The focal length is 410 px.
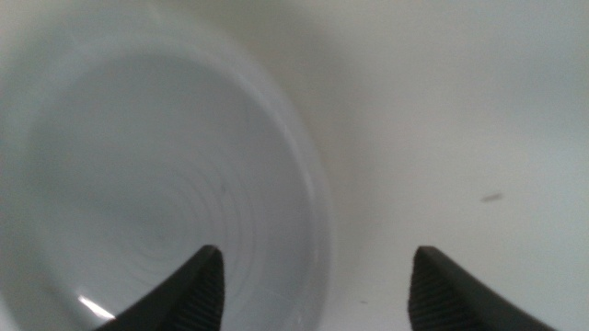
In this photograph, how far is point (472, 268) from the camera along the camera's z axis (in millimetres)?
168

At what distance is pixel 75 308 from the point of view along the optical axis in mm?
216

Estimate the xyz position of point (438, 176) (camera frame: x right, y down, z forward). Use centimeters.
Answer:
(6.0, 0.4, 16.5)

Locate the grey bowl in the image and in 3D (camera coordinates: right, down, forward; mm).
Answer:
[138,175], at (-70, 4, 194)

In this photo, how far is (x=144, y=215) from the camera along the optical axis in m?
0.197

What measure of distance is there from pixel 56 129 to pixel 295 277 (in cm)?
13.5

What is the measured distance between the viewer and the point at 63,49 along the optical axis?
0.193 meters

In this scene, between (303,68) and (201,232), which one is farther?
(201,232)

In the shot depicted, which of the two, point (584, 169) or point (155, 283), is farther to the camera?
point (155, 283)

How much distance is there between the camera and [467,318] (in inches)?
3.32

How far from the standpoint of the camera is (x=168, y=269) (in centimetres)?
19.9

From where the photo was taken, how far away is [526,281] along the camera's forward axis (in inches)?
6.44

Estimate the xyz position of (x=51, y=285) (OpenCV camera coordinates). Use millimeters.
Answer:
(-123, 61, 217)

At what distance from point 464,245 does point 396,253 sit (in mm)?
27

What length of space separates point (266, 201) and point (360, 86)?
62 millimetres

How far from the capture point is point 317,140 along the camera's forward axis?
0.175 m

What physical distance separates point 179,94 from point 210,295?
0.341ft

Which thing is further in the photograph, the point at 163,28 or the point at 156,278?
the point at 156,278
